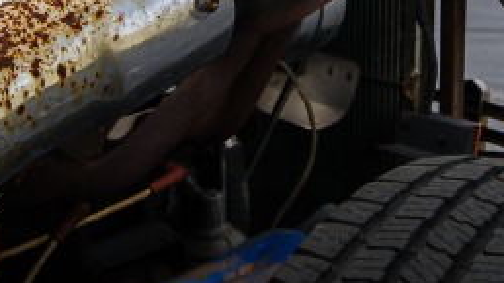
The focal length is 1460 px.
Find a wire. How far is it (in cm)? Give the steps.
Location: (309, 151)
Opposite edges: (276, 227), (292, 69)
Size in pixels = √((292 - 276)² + (227 - 69)²) = 159 px
True size ≈ 17.2 cm
Distance from the camera = focal length × true size / size in pixels = 1460 × 17.2 / 159 = 157.9 cm
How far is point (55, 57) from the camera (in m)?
0.824
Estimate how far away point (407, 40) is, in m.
1.546
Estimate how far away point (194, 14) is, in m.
0.868
